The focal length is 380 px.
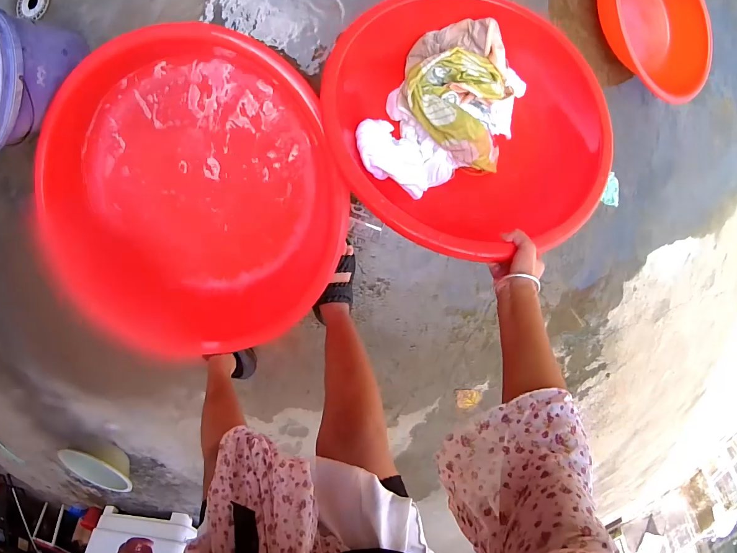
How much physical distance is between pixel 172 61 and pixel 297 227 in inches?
18.10

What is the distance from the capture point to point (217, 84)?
0.645 m

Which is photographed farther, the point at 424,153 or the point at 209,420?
the point at 209,420

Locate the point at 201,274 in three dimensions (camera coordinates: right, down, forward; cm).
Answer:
(-41.5, -0.1, 89.5)

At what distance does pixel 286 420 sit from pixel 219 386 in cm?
53.3

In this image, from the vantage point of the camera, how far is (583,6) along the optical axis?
69.6 cm

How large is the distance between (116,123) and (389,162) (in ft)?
1.927

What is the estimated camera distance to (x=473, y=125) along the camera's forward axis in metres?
0.620

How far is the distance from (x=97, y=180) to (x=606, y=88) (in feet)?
4.338

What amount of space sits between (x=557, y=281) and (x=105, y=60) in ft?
4.246

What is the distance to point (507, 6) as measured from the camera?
0.537 m

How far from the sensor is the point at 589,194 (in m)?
0.544

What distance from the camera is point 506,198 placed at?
65.8cm

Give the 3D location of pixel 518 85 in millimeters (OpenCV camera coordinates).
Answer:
(332, -387, 692)

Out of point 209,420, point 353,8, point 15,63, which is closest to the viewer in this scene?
point 15,63

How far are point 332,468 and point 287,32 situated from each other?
814mm

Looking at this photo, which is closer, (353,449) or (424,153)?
(353,449)

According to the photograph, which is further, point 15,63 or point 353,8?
point 353,8

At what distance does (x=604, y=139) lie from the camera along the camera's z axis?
0.537 m

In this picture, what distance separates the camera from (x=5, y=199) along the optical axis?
66.4 centimetres

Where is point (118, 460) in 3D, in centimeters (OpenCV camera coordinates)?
(-104.9, 84.8, 127.7)

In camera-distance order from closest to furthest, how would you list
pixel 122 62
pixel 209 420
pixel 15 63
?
1. pixel 15 63
2. pixel 122 62
3. pixel 209 420

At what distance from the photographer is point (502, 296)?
0.504 m
